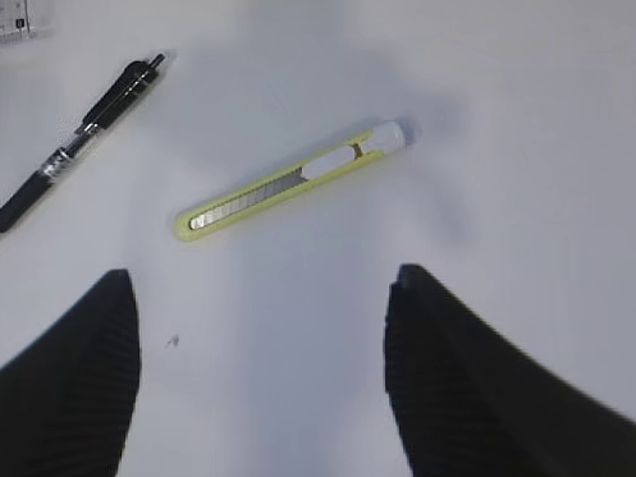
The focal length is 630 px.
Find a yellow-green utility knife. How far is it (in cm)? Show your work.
Location: (379, 142)
Edges: (176, 233), (402, 131)
Size in pixels = √((402 - 176)² + (233 - 131)²) = 248 px
Physical size ≈ 12.6 cm
Depth = focal length · physical size / size in pixels = 630 · 12.6 / 248 = 32.0 cm
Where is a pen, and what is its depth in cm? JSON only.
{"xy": [135, 82], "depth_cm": 33.8}
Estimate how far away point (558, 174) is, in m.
0.30
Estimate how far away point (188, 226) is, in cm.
32.7
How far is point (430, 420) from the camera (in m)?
0.10
